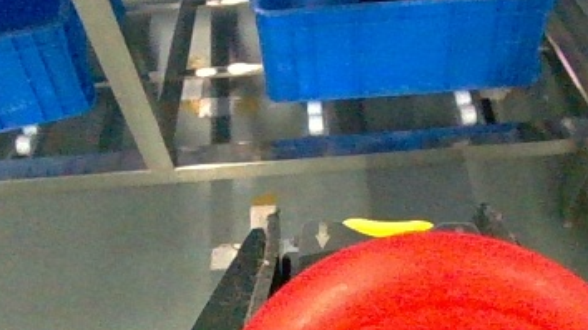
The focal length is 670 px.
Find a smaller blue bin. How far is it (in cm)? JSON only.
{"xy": [409, 38], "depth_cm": 95.2}
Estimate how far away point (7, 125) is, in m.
0.996
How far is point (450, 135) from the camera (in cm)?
96.2
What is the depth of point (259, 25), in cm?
93.9
